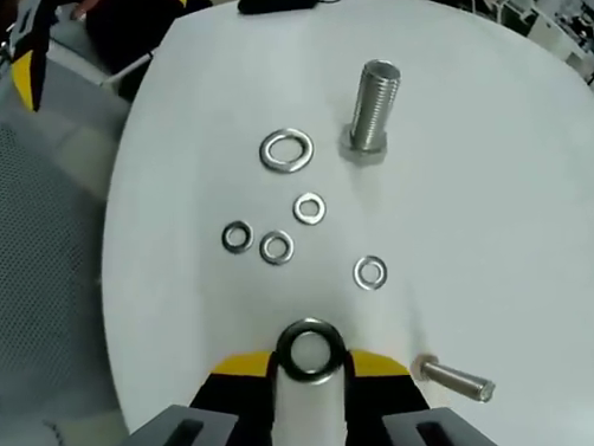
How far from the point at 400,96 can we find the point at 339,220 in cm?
12.7

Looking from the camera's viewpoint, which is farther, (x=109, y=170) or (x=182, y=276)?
(x=109, y=170)

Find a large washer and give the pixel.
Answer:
[310,330]

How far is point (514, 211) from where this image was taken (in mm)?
139

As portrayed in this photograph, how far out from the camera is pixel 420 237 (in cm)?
13.8

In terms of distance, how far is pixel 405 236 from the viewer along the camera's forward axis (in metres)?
0.139

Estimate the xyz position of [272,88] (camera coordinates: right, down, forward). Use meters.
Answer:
(-0.020, -0.113, 0.188)

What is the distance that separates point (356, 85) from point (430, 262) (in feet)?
0.493

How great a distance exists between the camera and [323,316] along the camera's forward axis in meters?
0.127

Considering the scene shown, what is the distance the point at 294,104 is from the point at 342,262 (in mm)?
124

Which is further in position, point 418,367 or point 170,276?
point 170,276

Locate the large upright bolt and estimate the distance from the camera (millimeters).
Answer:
[373,107], 113 millimeters

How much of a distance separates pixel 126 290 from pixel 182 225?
6.3cm

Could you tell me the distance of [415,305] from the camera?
0.125 m

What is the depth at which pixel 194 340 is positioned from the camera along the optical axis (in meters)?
0.126

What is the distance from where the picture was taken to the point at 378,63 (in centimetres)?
10.0

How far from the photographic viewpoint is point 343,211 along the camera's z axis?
0.480 ft

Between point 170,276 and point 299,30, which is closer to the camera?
point 170,276

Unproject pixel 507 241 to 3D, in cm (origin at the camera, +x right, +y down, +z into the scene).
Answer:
(14.9, 1.0, 13.2)
